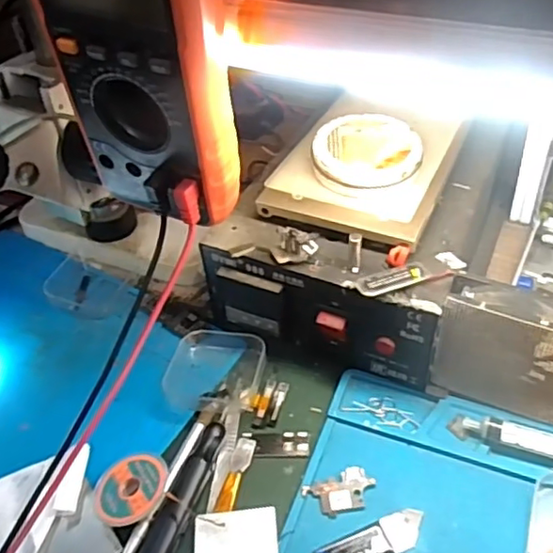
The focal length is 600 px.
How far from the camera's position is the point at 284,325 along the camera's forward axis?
1.357 ft

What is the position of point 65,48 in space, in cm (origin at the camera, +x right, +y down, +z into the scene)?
(-10.1, -10.9, 28.1)

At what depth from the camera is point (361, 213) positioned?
389mm

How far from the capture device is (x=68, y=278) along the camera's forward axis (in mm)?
498

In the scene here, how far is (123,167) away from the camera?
33.7cm

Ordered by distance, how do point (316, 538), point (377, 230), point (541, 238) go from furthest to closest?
point (541, 238), point (377, 230), point (316, 538)

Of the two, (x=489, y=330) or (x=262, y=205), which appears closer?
(x=489, y=330)

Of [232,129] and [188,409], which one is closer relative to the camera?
[232,129]

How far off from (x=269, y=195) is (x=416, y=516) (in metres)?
0.216

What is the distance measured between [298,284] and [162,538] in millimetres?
164

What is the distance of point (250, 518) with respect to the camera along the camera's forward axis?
354 millimetres

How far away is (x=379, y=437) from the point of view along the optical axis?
38.4 centimetres

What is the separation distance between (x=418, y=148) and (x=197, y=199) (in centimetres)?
16.6

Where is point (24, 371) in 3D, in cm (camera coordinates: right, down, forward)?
(-18.0, 6.8, 44.0)

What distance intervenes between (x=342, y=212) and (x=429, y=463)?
0.165 metres

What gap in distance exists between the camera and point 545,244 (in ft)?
1.645

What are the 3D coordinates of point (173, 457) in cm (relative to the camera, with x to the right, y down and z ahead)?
(-6.4, 11.2, 38.3)

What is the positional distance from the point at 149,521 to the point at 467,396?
20.9cm

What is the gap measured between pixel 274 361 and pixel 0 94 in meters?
0.268

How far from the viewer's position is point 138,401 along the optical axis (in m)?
0.421

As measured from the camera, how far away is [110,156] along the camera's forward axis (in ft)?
1.100

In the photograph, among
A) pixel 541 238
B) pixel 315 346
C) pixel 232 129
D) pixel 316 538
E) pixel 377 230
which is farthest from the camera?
pixel 541 238
